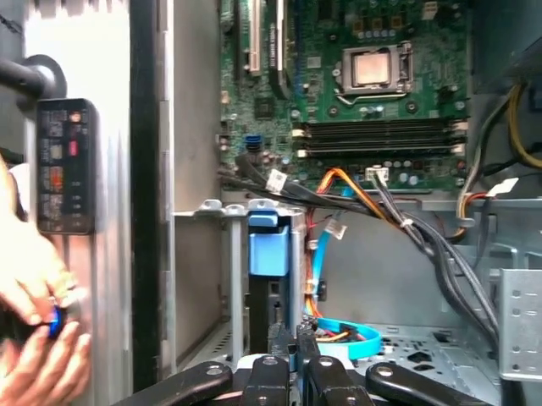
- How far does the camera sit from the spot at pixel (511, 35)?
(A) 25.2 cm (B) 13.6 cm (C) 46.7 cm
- (A)
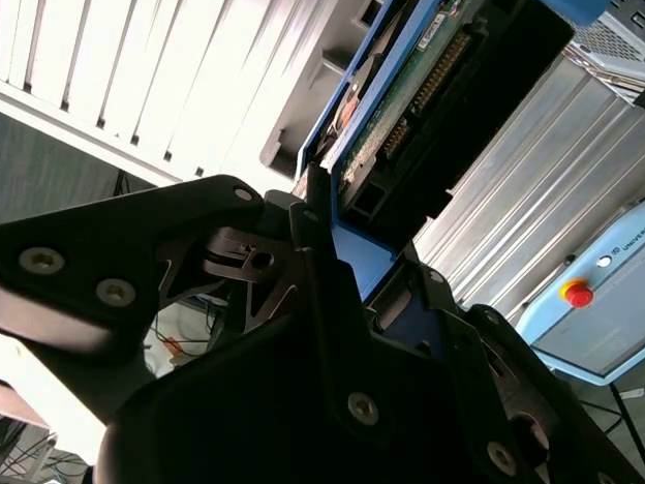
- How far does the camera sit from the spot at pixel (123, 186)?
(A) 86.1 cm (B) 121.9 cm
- (B)
